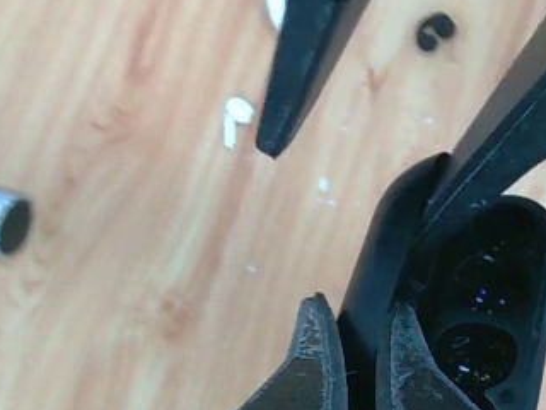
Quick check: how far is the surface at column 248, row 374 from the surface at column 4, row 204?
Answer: 0.184 metres
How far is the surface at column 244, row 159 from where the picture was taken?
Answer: 0.489 metres
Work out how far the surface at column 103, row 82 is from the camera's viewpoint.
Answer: 0.524 metres
